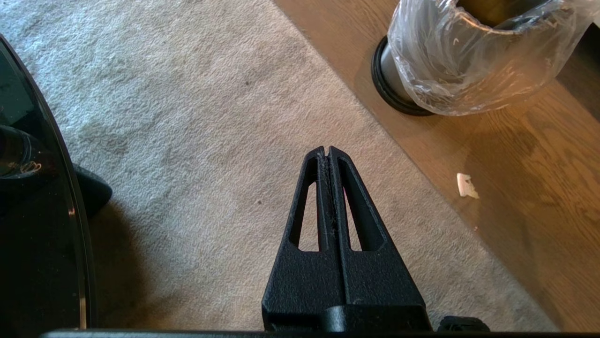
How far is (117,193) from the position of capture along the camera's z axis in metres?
0.684

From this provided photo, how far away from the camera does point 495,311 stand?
667mm

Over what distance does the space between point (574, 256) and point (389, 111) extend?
1.745 ft

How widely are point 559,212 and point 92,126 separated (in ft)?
3.623

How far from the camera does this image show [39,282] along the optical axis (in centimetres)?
23.4

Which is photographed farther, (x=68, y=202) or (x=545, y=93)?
(x=545, y=93)

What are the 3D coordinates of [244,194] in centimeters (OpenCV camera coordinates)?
(-12.4, 4.1, 69.0)

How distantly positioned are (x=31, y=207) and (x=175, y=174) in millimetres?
457

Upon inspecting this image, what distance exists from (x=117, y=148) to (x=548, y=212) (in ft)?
3.303

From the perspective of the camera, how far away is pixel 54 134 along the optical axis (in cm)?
25.5

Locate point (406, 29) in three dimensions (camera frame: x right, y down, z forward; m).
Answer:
(0.186, -0.257, 0.530)

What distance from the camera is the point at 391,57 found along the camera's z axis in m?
0.679

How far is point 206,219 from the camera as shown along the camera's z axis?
2.227ft

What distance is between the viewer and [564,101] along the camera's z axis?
2.458ft

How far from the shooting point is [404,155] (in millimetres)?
716

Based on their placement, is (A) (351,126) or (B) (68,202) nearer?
(B) (68,202)

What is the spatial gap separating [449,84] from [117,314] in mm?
798

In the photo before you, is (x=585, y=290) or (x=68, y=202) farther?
(x=585, y=290)

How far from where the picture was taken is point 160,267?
660 mm

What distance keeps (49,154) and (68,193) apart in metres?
0.036

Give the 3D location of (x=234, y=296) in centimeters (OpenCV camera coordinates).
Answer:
(-13.9, 25.7, 65.5)
